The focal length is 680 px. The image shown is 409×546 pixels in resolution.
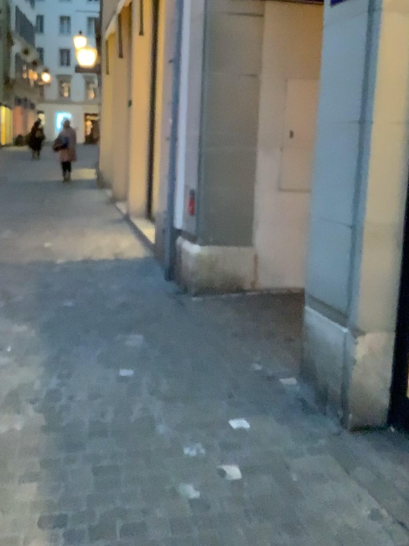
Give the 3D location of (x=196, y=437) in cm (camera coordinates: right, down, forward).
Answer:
(-4, 69, 291)

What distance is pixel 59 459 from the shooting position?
2.67 metres

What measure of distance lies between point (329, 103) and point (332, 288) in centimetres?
84

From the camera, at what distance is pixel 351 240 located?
3021 millimetres

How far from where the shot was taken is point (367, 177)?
9.31 ft

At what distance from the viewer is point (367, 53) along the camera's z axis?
2808 millimetres

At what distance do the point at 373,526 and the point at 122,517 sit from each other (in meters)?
0.82

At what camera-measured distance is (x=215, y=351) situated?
13.2ft

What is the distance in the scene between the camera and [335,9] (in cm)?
296

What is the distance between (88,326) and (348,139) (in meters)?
2.18

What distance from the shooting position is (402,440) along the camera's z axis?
9.66 feet

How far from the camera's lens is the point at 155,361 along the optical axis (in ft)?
12.6

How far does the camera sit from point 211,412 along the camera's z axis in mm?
3181

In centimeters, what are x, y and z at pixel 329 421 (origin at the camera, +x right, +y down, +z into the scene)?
(56, 66, 312)

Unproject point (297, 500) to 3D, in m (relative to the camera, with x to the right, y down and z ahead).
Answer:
(0.32, 0.79, 2.46)
